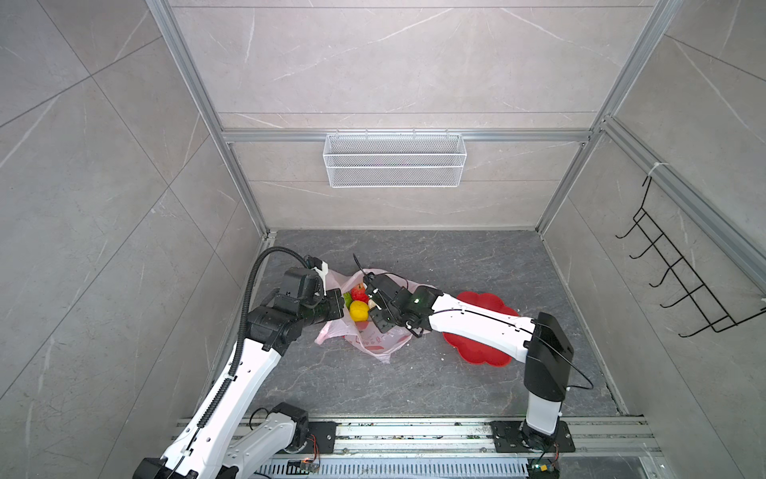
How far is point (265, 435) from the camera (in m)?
0.561
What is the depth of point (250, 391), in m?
0.445
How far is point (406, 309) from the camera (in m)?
0.576
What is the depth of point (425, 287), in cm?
60.3
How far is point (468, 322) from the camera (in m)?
0.523
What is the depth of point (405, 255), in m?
1.150
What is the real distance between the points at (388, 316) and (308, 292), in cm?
21.7
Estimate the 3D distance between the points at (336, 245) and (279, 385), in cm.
55.1
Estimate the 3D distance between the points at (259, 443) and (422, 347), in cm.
51.1
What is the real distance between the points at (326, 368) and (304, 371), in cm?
6.4
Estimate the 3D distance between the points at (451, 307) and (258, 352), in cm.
34.1
